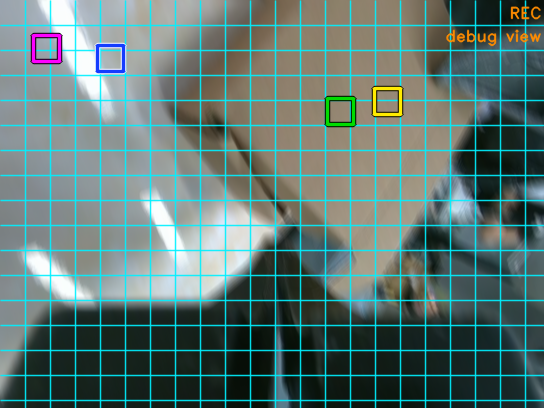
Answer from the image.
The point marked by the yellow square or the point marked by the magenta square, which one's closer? the point marked by the magenta square
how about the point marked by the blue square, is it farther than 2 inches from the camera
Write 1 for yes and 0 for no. 1
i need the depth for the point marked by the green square 5.1 inches
